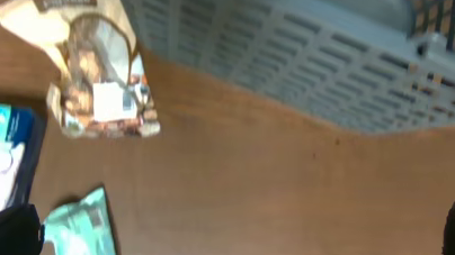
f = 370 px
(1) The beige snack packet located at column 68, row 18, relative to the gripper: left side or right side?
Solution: Left
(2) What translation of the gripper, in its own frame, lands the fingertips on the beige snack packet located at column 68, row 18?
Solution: Left by 6.7in, down by 1.3in and forward by 13.6in
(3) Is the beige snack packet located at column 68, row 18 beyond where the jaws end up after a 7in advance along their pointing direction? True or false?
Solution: True
